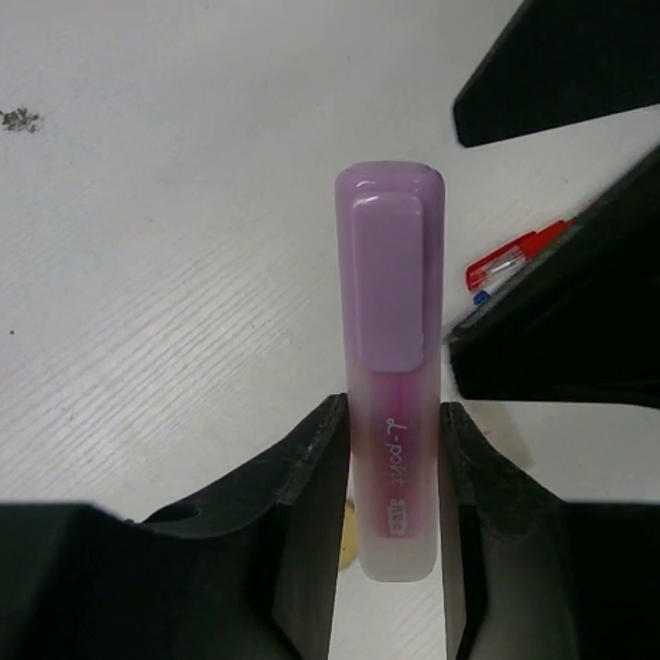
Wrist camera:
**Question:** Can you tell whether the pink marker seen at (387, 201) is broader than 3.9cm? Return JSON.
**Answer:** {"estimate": false}

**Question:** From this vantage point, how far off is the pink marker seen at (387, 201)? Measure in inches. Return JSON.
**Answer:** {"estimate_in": 4.3}

